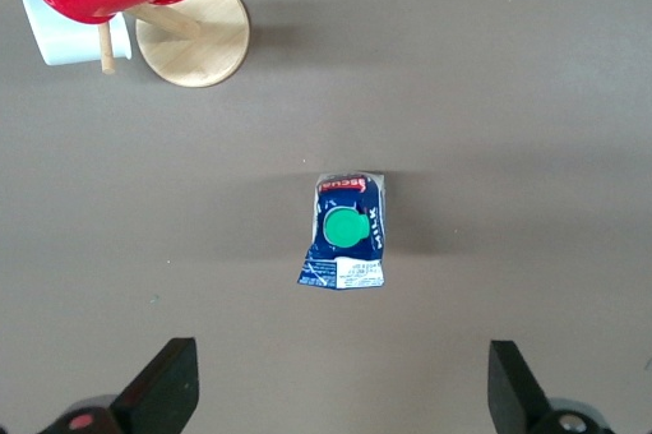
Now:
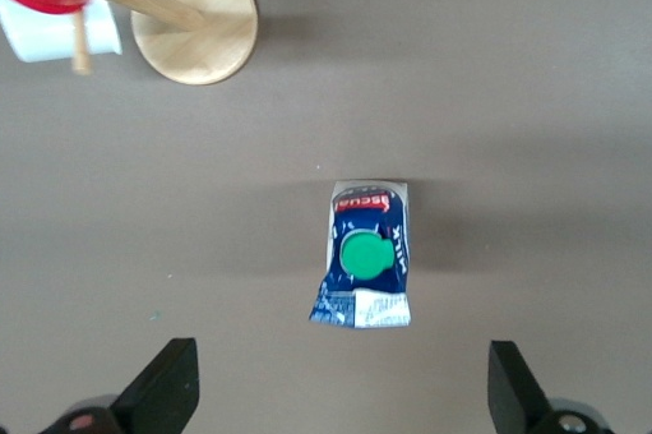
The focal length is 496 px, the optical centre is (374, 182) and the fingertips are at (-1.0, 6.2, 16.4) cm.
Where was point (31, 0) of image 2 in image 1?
[69, 12]
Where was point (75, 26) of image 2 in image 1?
[101, 33]
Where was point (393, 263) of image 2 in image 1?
[369, 236]
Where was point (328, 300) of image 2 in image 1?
[313, 267]
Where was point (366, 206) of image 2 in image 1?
[346, 187]
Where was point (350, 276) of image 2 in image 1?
[332, 246]
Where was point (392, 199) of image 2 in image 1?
[368, 182]
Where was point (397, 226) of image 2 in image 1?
[373, 208]
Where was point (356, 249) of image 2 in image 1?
[337, 222]
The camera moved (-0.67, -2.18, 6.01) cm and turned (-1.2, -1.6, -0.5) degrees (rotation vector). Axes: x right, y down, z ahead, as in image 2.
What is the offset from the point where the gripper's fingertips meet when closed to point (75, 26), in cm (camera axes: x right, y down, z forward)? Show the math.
Same point in image 1: (101, 33)
Lens distortion: small
Without the rotation = (101, 33) rotated by (1.2, 1.6, 0.5) degrees = (118, 22)
Disparity in x = 118 − 75 = 43 px
Pixels from centre = 118 − 374 = -256 px
Depth = (focal length × move right − pixels from centre × move ahead) / disparity = (496 × (-0.67) − (-256) × 6.01) / 43 = (-332.32 − (-1538.56)) / 43 = 1206.24 / 43 = 28.1 cm
Right of the camera ≈ -17.1 cm
Down from the camera ≈ -9.0 cm
Offset = (right, down, depth) − fingertips = (-17.1, -9.0, 28.1) − (-1.0, 6.2, 16.4) = (-16.1, -15.2, 11.7) cm
Would the fingertips close on that exact spot? no
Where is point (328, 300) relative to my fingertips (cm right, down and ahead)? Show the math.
Same point in image 1: (313, 267)
Lens distortion: small
Without the rotation = (313, 267) rotated by (1.2, 1.6, 0.5) degrees = (327, 256)
Disparity in y = 256 − 300 = -44 px
Pixels from centre = 256 − 182 = 74 px
Depth = (focal length × move down − pixels from centre × move ahead) / disparity = (496 × (-2.18) − 74 × 6.01) / (-44) = (-1081.28 − 444.74) / (-44) = -1526.02 / (-44) = 34.7 cm
Right of the camera = (x − centre x) × depth / focal length = (328 − 374) × 34.7 / 496 = -3.2 cm
Down from the camera = (y − centre y) × depth / focal length = (300 − 182) × 34.7 / 496 = 8.3 cm
Offset = (right, down, depth) − fingertips = (-3.2, 8.3, 34.7) − (-1.0, 6.2, 16.4) = (-2.2, 2.1, 18.3) cm
Would the fingertips close on that exact spot? no
